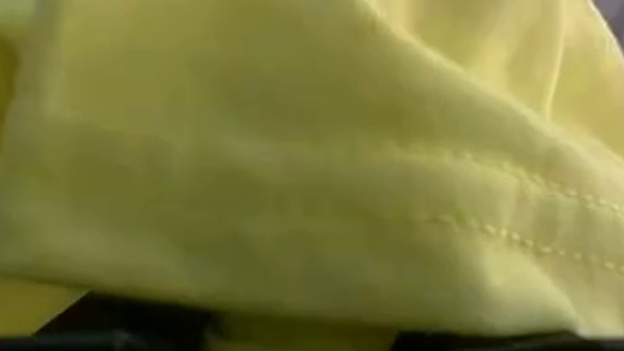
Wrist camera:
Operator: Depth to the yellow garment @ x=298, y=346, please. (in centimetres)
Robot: 6.8 centimetres
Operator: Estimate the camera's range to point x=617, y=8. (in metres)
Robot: 2.940 metres
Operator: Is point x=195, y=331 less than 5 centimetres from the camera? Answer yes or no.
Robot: No
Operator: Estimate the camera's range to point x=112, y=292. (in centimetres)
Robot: 6.4 centimetres
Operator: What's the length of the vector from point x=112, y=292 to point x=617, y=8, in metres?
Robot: 3.296 metres
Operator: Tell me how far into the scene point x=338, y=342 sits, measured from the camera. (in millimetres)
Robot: 69 millimetres
